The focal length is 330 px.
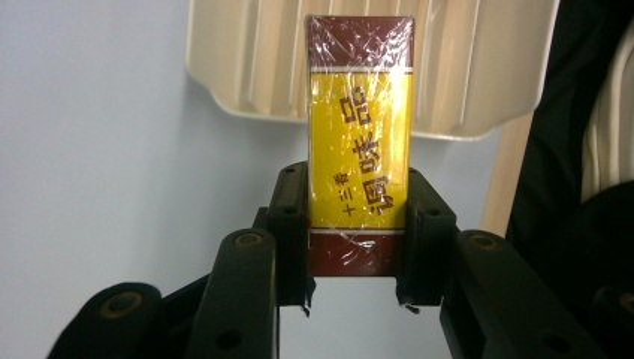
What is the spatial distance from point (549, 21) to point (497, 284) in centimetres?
21.7

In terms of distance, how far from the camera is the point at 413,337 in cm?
31.5

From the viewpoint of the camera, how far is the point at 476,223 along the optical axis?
0.305 m

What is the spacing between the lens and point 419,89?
29.2cm

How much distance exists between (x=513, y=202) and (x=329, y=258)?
32.0 cm

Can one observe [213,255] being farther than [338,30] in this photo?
Yes

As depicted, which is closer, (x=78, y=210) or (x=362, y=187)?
(x=362, y=187)

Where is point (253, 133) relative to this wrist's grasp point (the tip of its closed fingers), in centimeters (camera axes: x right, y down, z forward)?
(-7.0, -5.1, 19.3)

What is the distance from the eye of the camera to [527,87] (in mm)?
216

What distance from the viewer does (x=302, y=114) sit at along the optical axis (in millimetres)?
296

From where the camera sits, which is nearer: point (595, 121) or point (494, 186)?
point (494, 186)

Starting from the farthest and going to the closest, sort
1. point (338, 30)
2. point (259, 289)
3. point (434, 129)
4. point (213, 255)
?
point (213, 255) → point (434, 129) → point (338, 30) → point (259, 289)

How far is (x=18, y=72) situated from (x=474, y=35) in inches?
16.66

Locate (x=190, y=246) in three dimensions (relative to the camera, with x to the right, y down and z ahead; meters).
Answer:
(-0.124, 0.065, 0.317)

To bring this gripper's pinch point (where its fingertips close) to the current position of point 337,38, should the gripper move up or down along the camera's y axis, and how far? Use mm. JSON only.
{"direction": "up", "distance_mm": 43}

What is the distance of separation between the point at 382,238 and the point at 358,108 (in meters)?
0.035

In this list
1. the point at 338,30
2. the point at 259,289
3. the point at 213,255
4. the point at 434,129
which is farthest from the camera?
the point at 213,255

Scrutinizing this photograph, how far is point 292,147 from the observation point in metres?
0.305

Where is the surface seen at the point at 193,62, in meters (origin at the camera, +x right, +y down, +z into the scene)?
(-0.082, -0.078, 0.214)

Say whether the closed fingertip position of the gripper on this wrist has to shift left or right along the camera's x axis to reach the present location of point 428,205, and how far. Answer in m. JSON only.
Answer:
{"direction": "right", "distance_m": 0.018}

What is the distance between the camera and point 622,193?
30.5cm

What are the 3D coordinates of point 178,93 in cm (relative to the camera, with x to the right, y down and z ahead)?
(-13.1, -8.2, 30.6)

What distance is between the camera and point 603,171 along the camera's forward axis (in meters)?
0.321

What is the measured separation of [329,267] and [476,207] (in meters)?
0.259

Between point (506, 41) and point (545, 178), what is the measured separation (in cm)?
16.7

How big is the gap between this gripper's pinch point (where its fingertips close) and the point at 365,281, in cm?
22.3

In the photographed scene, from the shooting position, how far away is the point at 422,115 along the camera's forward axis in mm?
295
